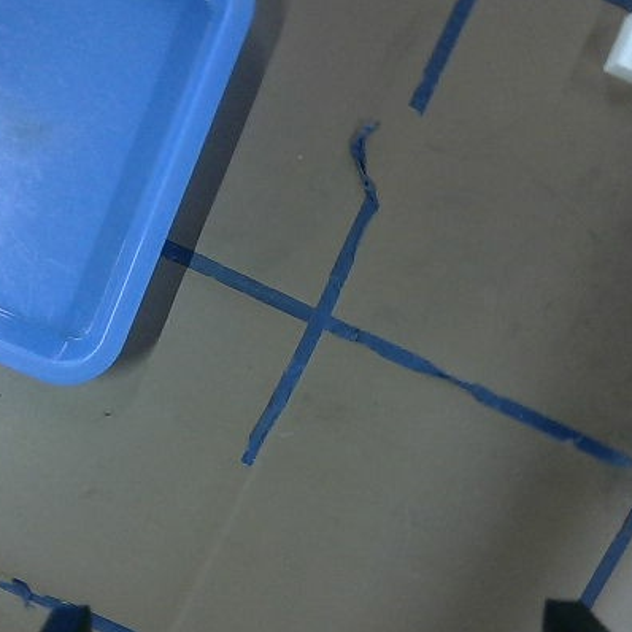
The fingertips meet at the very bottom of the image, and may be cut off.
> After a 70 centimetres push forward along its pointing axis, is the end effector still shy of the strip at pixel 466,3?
No
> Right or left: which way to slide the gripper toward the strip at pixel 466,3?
right
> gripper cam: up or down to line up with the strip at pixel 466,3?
up
